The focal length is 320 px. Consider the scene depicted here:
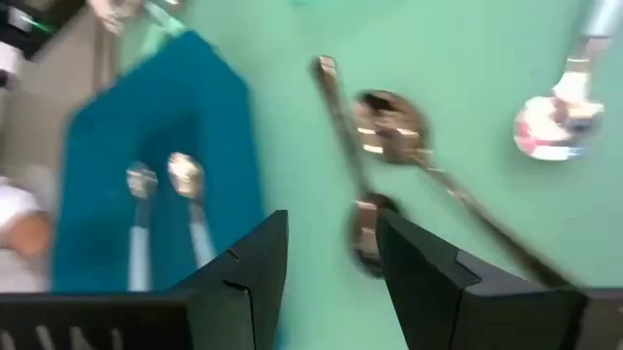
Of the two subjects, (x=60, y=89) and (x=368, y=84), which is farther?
(x=60, y=89)

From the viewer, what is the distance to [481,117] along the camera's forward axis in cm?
18.8

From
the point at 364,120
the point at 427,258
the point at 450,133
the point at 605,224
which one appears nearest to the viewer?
the point at 427,258

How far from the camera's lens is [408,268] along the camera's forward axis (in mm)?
81

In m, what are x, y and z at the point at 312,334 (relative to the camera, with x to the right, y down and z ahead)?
(0.001, 0.109, 0.217)

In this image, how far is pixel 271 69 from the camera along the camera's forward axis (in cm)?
28.3

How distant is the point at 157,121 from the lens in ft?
1.103

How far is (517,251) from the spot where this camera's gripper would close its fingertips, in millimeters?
115

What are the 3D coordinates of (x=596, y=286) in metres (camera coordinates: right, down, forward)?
(0.135, 0.052, 0.148)

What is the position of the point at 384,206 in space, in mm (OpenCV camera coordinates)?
(47, 19, 202)

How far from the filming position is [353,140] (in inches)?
8.93

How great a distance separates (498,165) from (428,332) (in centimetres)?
13.9

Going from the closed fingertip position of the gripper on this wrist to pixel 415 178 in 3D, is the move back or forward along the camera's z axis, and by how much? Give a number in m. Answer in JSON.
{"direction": "forward", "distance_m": 0.091}

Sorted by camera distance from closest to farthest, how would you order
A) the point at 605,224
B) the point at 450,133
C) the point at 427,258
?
the point at 427,258 < the point at 605,224 < the point at 450,133

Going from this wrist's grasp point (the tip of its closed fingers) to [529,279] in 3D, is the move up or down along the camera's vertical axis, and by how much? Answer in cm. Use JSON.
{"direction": "down", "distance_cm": 3.5}

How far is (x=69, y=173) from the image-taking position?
0.295m

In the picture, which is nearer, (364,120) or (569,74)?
(569,74)

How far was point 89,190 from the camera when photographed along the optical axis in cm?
30.5

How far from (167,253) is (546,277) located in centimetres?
29.2

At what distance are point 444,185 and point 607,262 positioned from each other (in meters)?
0.081

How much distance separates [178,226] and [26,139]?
0.471 meters

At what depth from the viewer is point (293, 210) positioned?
0.242m

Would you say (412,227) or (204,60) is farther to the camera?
(204,60)

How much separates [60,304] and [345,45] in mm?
251

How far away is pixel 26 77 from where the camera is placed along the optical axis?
61.8cm

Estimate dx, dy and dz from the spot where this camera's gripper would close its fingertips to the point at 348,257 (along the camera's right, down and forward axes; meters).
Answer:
(0.015, 0.037, 0.106)

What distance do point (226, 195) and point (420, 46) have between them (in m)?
0.166
